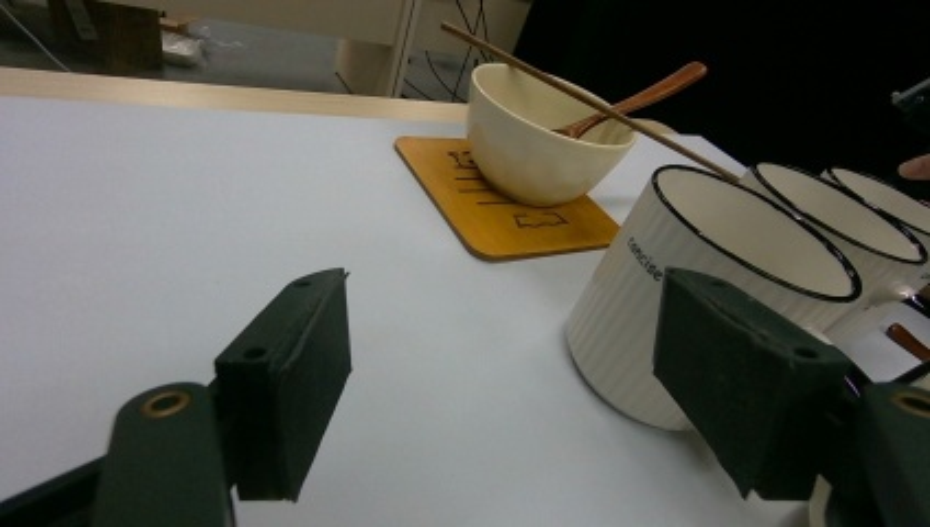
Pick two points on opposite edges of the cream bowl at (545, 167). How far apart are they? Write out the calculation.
True span ≈ 10.0 cm
Opposite edges: (467, 108), (601, 179)
Apparent span = √((601 - 467)² + (179 - 108)²) = 152 px
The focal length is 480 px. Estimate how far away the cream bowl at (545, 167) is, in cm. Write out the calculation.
Depth = focal length · true span / apparent span = 480 · 10.0 / 152 = 31.6 cm
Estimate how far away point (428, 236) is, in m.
0.284
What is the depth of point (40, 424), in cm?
14.7
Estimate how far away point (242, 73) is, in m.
1.856
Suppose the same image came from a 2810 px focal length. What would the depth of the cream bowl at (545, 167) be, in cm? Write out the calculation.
Depth = focal length · true span / apparent span = 2810 · 10.0 / 152 = 184.9 cm
